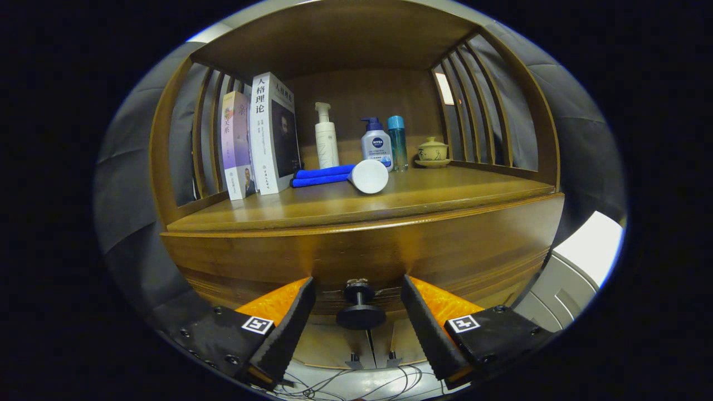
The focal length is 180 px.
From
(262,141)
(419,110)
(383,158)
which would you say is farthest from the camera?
(419,110)

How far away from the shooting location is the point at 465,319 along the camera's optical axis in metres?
0.063

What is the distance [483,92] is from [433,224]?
14.16 inches

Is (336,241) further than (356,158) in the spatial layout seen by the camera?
No

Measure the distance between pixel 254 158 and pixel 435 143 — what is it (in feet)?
1.279

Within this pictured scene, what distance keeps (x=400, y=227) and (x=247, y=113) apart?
1.212 ft

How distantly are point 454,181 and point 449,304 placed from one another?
19.5cm

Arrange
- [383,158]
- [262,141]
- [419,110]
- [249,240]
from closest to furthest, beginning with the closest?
[249,240] < [262,141] < [383,158] < [419,110]

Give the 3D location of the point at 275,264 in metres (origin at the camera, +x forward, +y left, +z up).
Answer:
(0.142, 0.075, -0.057)

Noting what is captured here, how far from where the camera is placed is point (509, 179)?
0.208 metres

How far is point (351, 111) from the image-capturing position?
17.34 inches

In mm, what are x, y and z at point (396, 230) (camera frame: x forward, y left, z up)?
(135, -27, -20)

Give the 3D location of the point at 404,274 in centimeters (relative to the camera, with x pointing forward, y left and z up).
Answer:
(14.5, -3.7, -6.6)

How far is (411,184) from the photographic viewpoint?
23.5 cm

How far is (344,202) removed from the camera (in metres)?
0.180

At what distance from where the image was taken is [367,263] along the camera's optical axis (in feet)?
0.466

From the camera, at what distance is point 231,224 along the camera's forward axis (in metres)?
0.145

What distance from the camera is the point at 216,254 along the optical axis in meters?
0.140

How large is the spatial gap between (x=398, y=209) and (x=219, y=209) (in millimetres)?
248

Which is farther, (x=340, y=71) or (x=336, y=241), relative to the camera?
(x=340, y=71)

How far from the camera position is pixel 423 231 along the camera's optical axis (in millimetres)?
136

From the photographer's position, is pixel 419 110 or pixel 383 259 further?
pixel 419 110

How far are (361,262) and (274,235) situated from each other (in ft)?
0.245
